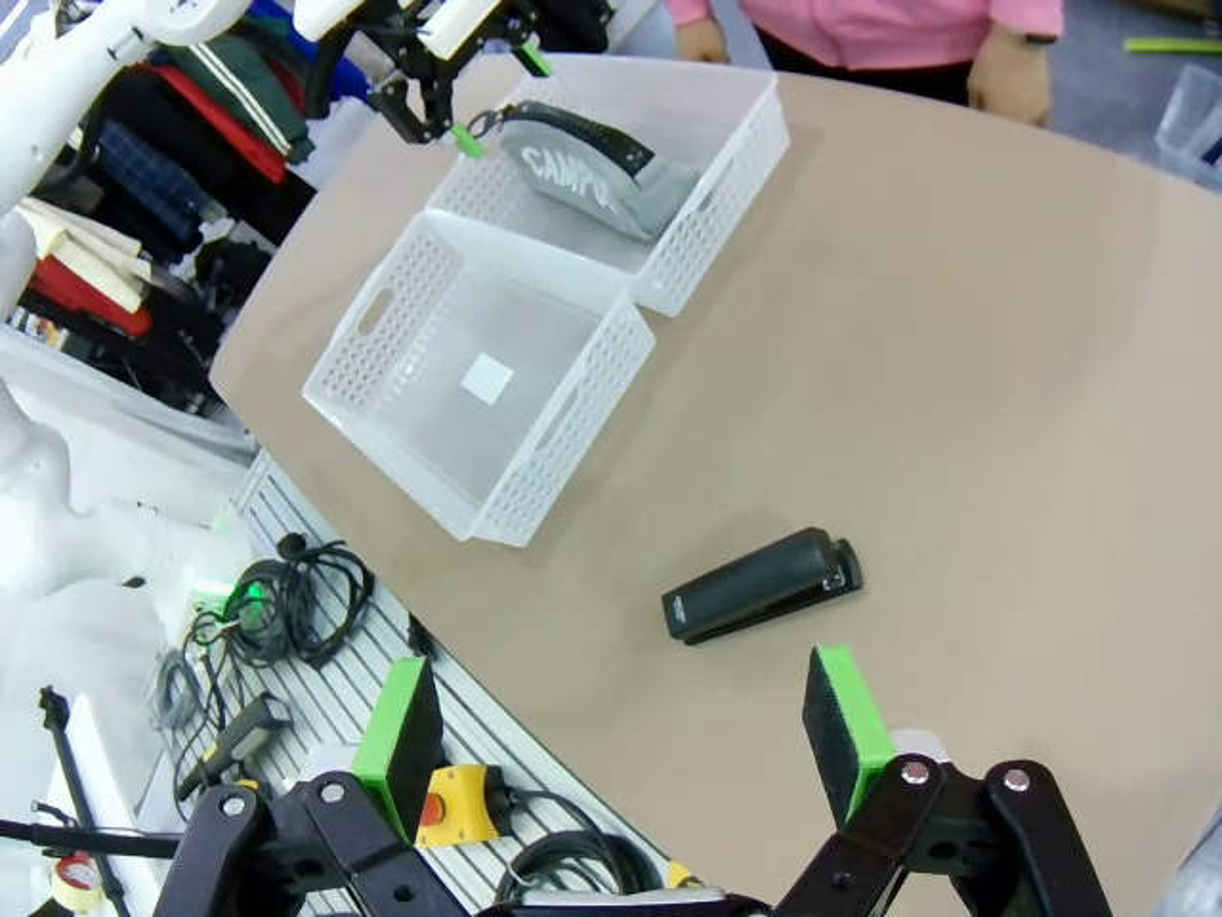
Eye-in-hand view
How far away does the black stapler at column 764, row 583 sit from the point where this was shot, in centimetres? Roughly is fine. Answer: ~38 centimetres
